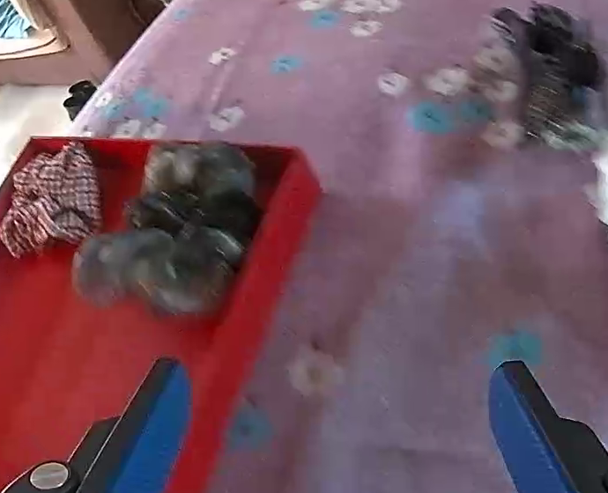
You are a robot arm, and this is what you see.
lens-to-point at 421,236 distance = 25.7 cm
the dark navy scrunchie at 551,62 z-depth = 24.3 cm
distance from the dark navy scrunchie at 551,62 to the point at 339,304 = 16.2 cm
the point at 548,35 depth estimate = 25.0 cm
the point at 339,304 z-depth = 25.3 cm
